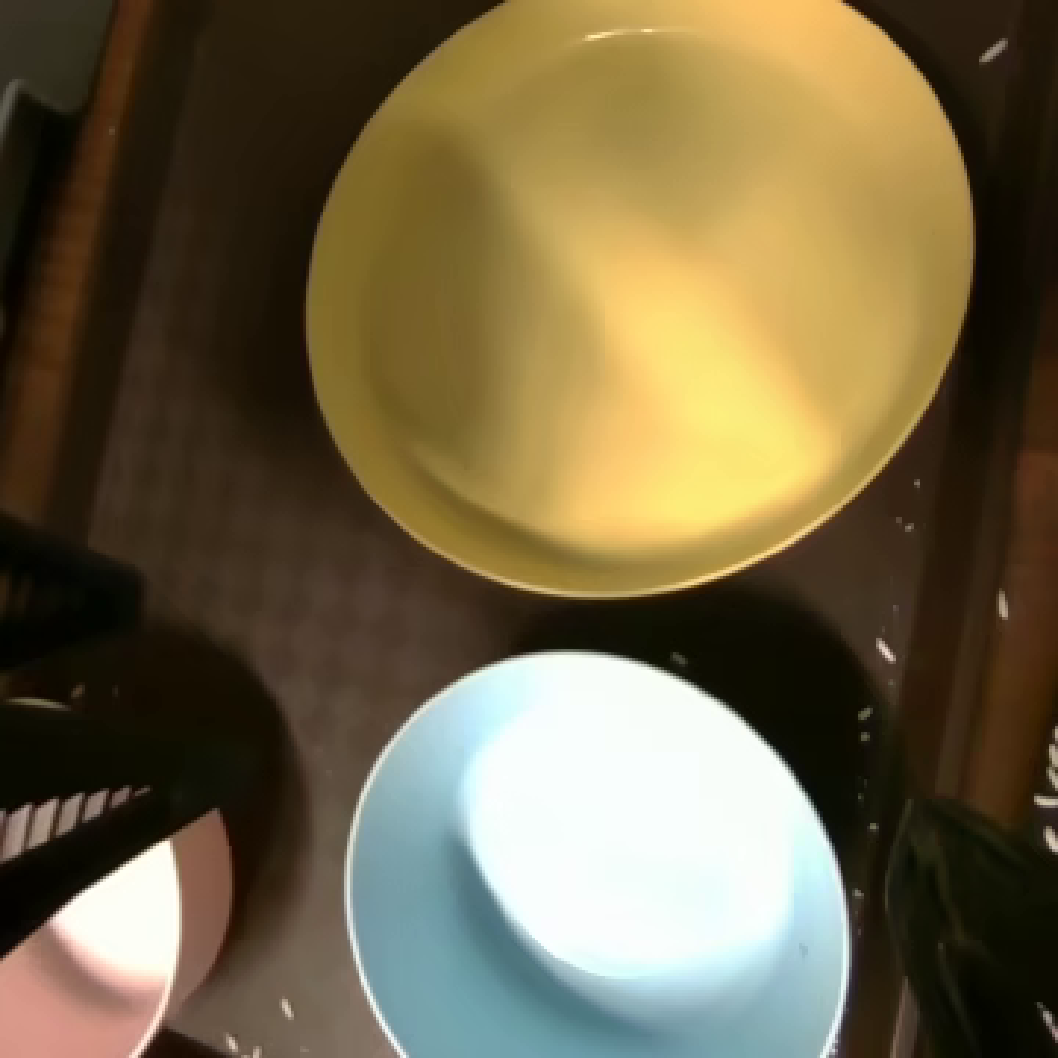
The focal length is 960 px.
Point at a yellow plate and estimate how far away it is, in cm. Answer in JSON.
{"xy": [642, 280], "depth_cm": 28.1}
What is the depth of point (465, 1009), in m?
0.25
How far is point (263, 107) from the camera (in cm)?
34.5
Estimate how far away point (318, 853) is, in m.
0.30
